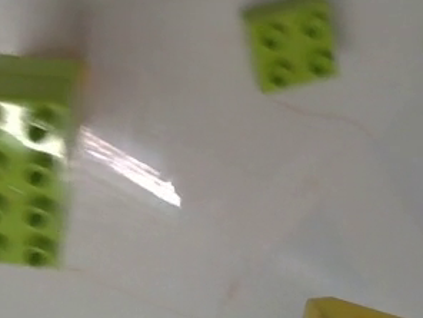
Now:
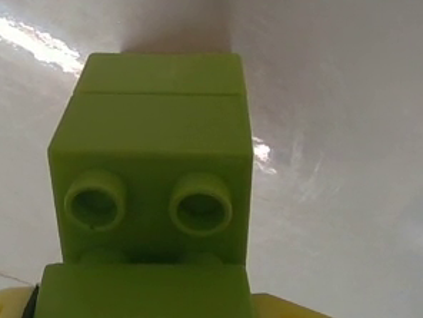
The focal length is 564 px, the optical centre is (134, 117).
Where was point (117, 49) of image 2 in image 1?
[13, 53]
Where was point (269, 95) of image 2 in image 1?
[110, 92]
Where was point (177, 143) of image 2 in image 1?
[30, 97]
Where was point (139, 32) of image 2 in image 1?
[27, 44]
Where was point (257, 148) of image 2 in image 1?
[103, 128]
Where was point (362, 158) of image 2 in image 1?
[170, 139]
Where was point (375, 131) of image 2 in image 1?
[177, 121]
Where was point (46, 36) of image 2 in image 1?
out of view
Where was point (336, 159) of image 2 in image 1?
[154, 139]
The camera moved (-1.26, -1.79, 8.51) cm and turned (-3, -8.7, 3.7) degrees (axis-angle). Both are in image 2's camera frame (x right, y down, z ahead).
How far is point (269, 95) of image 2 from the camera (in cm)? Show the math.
Match in image 1: (110, 92)
Lens distortion: small
Corrected for the turn = (110, 92) rotated by (3, 8.7, -3.7) degrees = (193, 61)
Shift in x = 193 − 269 = -76 px
Pixels from centre = 193 − 134 = 59 px
Depth = (focal length × move right − pixels from centre × move ahead) / shift = (564 × (-1.26) − 59 × 8.51) / (-76) = (-710.64 − 502.09) / (-76) = -1212.73 / (-76) = 16.0 cm
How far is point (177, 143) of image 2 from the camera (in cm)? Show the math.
Match in image 1: (30, 97)
Lens distortion: small
Corrected for the turn = (30, 97) rotated by (3, 8.7, -3.7) degrees = (115, 72)
Shift in y = 72 − 143 = -71 px
Pixels from centre = 72 − 117 = -45 px
Depth = (focal length × move down − pixels from centre × move ahead) / shift = (564 × (-1.79) − (-45) × 8.51) / (-71) = (-1009.56 − (-382.95)) / (-71) = -626.61 / (-71) = 8.8 cm
